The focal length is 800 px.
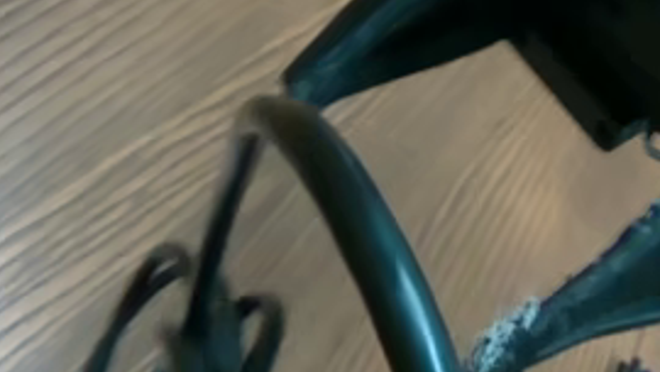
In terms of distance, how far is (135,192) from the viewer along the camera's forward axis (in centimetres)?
45.6

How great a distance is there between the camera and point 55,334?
16.07 inches

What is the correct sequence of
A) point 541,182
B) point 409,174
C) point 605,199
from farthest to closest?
point 605,199 → point 541,182 → point 409,174

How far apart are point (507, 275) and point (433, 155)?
0.105 m

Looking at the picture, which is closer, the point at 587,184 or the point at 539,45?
the point at 539,45

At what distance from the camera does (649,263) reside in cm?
15.7

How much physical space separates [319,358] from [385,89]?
0.211 meters

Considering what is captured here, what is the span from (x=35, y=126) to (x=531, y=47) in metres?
0.297

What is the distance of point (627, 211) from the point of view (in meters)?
0.714

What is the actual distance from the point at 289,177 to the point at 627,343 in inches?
12.94

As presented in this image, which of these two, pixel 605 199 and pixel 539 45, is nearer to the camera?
pixel 539 45

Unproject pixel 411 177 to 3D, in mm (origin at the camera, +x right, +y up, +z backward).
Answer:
(60, 6, -576)

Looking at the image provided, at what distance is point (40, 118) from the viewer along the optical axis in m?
0.443

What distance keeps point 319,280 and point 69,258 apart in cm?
14.4

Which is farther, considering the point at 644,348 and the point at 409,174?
the point at 644,348

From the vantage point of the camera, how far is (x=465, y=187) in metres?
0.605

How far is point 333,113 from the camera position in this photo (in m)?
0.556

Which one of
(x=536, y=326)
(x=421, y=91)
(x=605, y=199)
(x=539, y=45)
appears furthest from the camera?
(x=605, y=199)

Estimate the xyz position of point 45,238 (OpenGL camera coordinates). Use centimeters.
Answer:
(-13.5, -2.4, -42.1)

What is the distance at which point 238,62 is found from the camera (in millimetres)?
527

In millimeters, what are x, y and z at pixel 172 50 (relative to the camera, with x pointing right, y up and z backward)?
(-93, 83, -503)

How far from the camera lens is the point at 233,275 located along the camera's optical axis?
470 millimetres

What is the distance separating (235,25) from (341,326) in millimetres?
206
